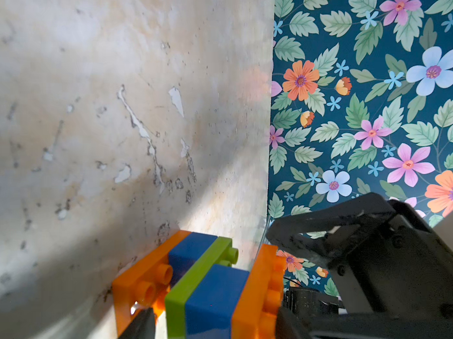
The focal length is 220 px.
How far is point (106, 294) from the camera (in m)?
0.098
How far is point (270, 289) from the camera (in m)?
0.097
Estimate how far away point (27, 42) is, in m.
0.064
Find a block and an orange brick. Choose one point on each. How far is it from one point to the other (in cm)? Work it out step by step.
Block: pixel (212, 302), depth: about 8.4 cm
Orange brick: pixel (253, 322), depth: about 7.7 cm
Offset across the image: about 1.5 cm
Depth offset = 8.4 - 7.7 = 0.7 cm
Total distance = sqrt(offset across the image^2 + depth offset^2) = sqrt(1.5^2 + 0.7^2) = 1.7 cm
